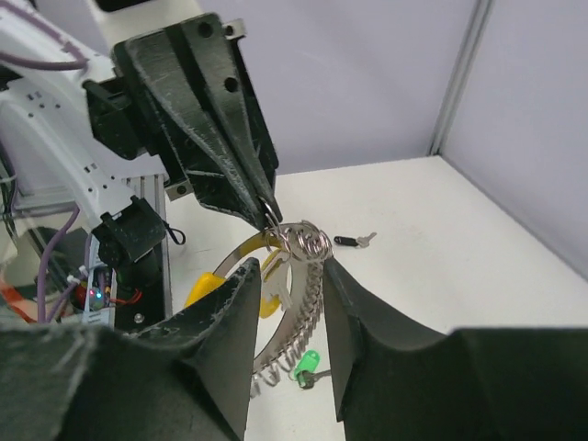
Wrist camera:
| fingertips to the green tag at column 309, row 367 | 375 millimetres |
